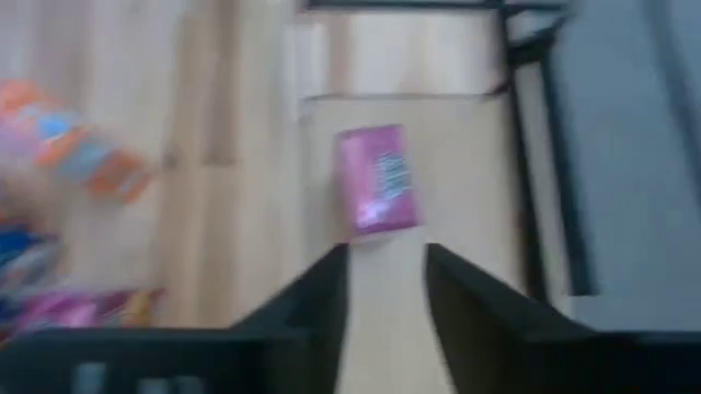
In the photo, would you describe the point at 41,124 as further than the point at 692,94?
No

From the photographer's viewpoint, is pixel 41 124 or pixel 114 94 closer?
pixel 41 124

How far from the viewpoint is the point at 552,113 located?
16.99 inches

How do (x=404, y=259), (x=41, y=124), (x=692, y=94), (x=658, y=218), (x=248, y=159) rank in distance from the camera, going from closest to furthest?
(x=41, y=124)
(x=404, y=259)
(x=248, y=159)
(x=658, y=218)
(x=692, y=94)

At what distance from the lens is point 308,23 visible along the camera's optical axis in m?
0.44

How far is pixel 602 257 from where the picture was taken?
1.18 metres

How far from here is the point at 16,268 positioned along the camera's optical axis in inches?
11.11

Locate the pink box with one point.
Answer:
(377,192)

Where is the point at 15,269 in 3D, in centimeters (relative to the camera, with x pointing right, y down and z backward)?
(-26.9, 5.7, -28.1)

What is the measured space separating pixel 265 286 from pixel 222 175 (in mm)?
128

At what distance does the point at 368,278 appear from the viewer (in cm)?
34.0

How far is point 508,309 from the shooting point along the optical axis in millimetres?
65

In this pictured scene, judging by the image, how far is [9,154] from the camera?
14.35 inches

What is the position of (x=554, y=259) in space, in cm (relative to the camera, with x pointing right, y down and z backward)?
(22.3, 6.7, -38.4)

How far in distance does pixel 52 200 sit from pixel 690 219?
5.739 feet

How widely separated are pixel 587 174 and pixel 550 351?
145.4cm

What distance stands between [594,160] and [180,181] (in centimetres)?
138.8

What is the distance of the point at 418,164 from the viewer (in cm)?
36.6
